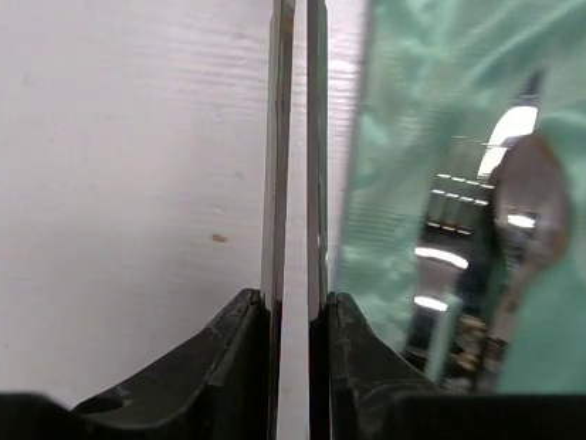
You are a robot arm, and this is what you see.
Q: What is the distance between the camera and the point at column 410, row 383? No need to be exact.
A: ~0.08 m
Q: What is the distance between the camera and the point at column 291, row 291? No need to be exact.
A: ~0.25 m
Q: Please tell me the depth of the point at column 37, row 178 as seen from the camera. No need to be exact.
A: ~0.25 m
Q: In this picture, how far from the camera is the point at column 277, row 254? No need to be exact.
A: ~0.25 m
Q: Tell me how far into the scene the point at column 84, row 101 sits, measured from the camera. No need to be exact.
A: ~0.24 m
